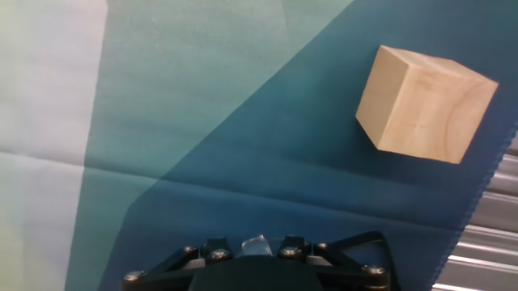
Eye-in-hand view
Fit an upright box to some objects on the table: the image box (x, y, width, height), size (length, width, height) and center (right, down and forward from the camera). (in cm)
1. wooden cube: [356, 46, 142, 117], [6.1, 6.0, 6.0], [11.1, -3.3, 25.8] cm

